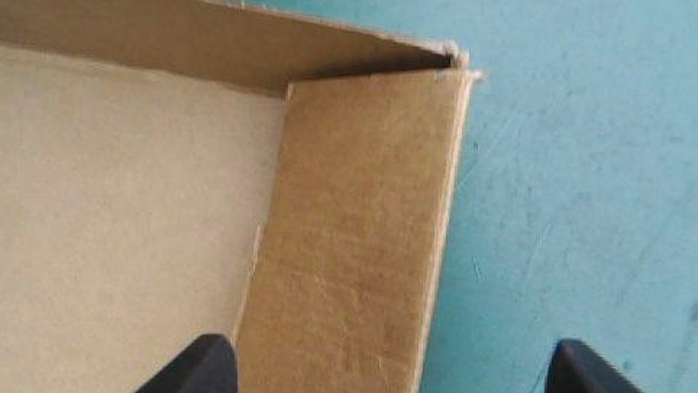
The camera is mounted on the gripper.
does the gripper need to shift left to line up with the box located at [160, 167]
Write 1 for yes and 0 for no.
1
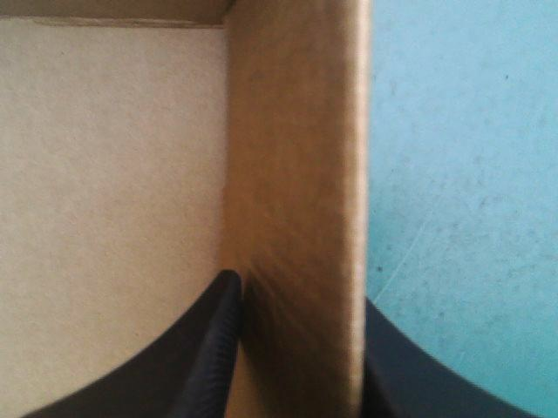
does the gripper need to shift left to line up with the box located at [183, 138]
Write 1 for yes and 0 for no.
1
